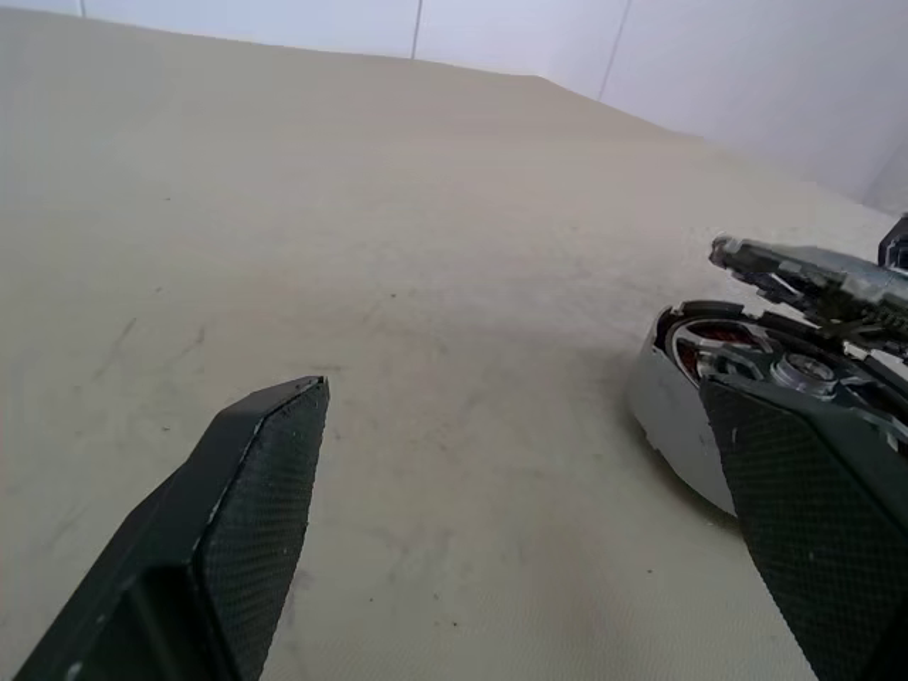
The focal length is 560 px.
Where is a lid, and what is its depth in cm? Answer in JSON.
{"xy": [856, 298], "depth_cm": 14.9}
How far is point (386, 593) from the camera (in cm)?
12.3
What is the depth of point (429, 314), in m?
0.225
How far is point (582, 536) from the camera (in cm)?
14.5
